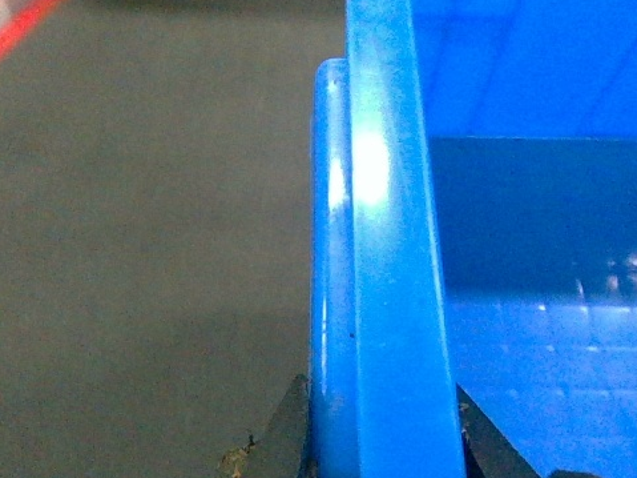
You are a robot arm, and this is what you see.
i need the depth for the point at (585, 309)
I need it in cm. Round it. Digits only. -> 26
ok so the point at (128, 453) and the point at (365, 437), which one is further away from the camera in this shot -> point at (128, 453)
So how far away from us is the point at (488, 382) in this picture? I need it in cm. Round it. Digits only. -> 24
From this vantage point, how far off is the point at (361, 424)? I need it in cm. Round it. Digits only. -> 7
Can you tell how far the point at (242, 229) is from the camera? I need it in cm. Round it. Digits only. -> 51
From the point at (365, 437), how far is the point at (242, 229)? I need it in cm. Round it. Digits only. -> 44
